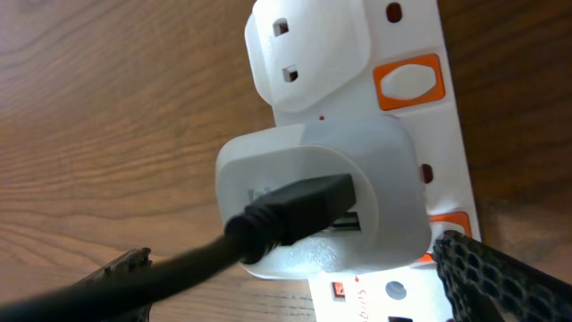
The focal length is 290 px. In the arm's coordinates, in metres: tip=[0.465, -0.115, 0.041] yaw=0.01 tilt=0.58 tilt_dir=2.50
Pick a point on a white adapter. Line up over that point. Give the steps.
White adapter: at (362, 148)
Going straight down, the gripper lands at: (282, 266)
Offset right in the image ≈ 0.026 m
Offset up in the image ≈ 0.039 m
Image right, in the arm's axes = (cos(yaw), sin(yaw)) = (cos(0.01), sin(0.01)) = (1.000, 0.010)
Image up, in the arm's axes = (-sin(yaw), cos(yaw)) = (-0.010, 1.000)
Move = offset right × image right + offset up × image up = 0.026 × (1.000, 0.010) + 0.039 × (-0.010, 1.000) = (0.026, 0.039) m
New position = tip + move = (0.465, -0.115) + (0.026, 0.039) = (0.491, -0.076) m
Length of the move = √(0.026² + 0.039²) = 0.047 m
Lined up already (within 0.02 m)? 0.047 ≥ 0.02, so no
